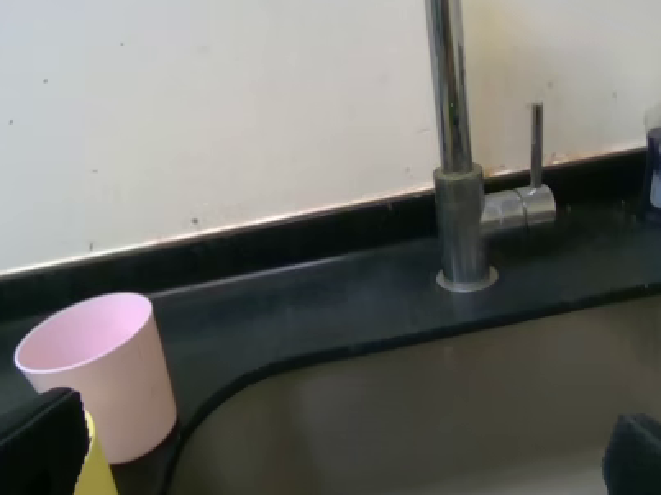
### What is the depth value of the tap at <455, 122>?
37.1 cm

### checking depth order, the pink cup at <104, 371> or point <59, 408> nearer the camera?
point <59, 408>

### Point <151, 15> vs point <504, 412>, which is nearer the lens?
point <504, 412>

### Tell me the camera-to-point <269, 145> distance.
47.6 cm

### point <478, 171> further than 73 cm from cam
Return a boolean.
false

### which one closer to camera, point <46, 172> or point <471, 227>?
point <471, 227>

